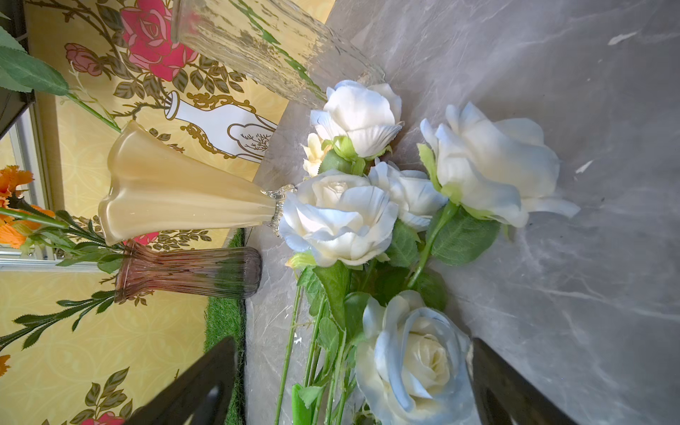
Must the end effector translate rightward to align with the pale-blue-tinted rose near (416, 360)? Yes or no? yes
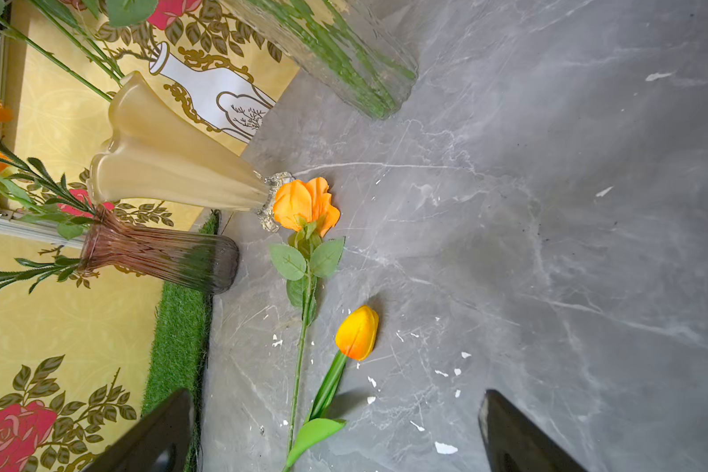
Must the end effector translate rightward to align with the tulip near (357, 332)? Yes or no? yes
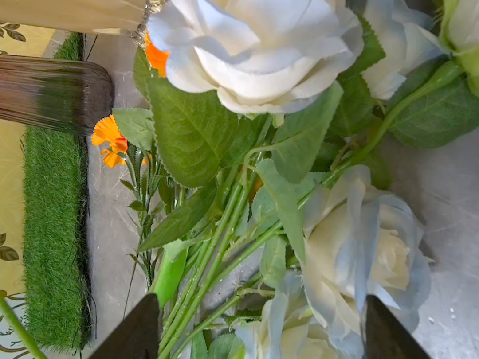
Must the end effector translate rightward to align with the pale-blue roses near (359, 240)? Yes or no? yes
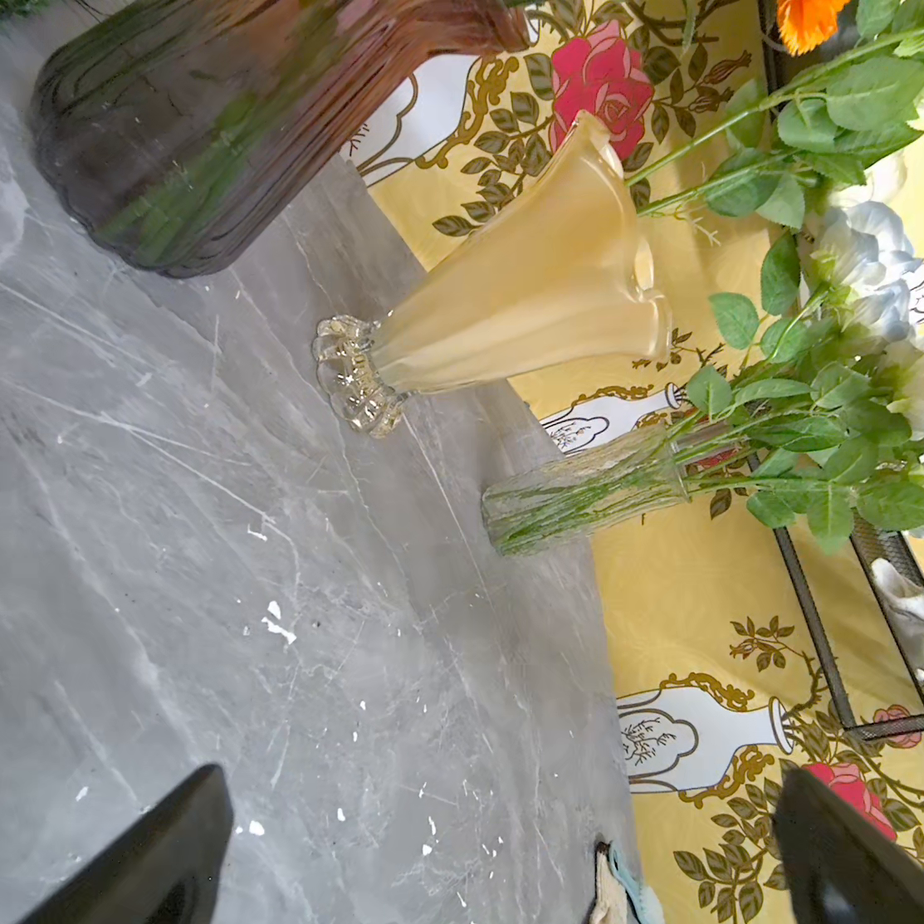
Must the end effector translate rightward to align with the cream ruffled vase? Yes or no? yes
